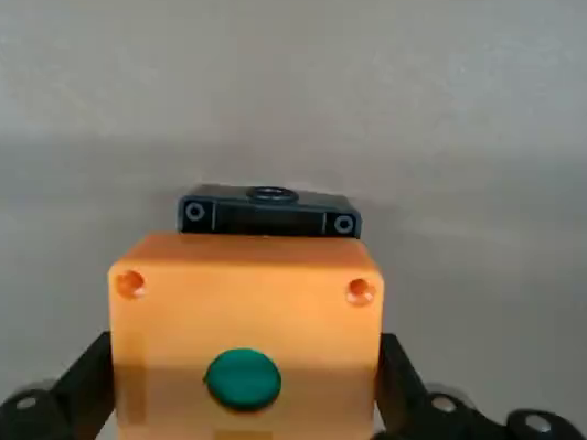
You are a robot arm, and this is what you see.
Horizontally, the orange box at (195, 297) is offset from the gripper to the left.
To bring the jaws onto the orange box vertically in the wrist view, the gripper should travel 29 mm up.
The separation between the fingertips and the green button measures 35 mm.
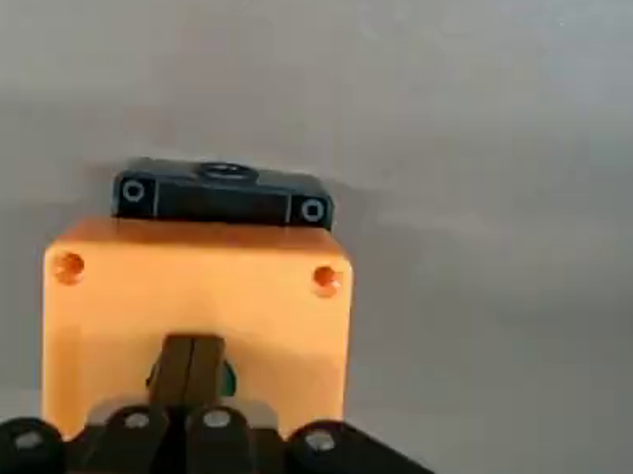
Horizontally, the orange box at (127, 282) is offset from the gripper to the left.
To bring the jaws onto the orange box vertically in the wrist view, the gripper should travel 20 mm up.
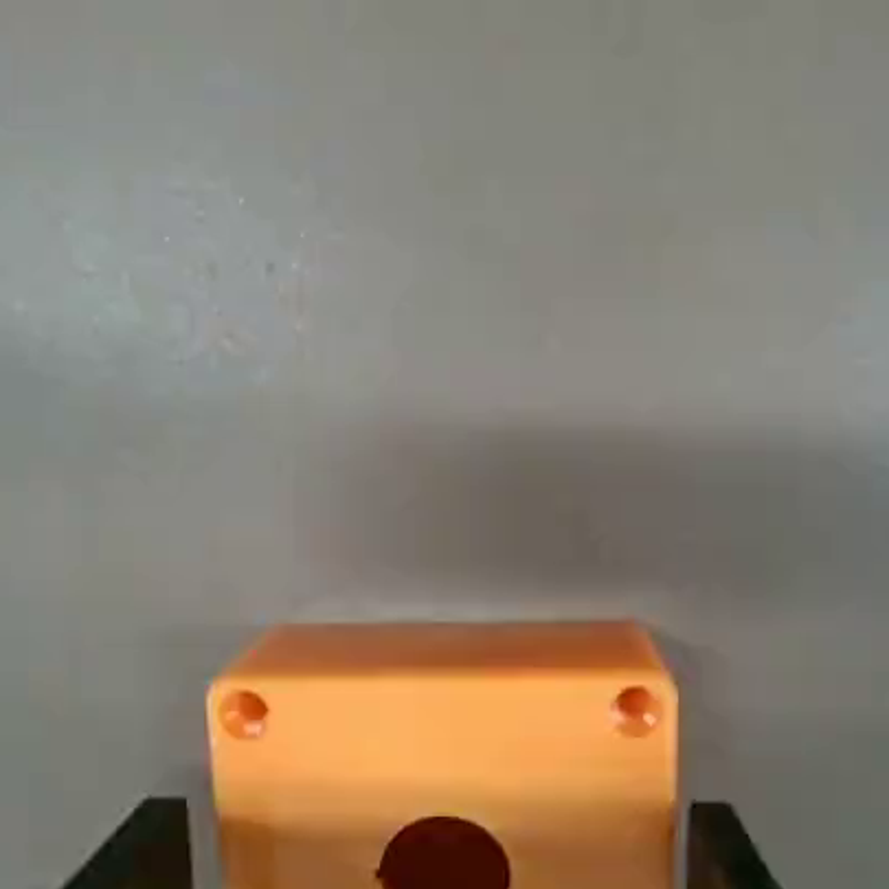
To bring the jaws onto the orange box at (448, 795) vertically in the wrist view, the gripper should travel 12 mm up.
